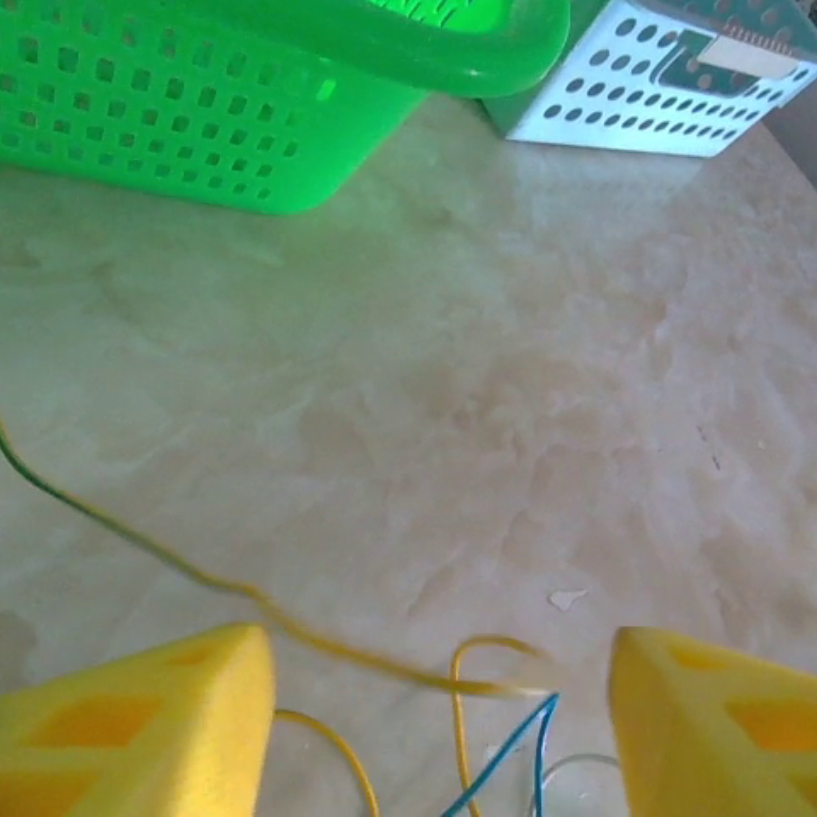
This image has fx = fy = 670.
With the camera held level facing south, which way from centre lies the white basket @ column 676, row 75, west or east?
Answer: West
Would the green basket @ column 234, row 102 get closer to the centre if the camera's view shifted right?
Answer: No
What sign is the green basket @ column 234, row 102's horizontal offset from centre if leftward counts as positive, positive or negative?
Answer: Positive
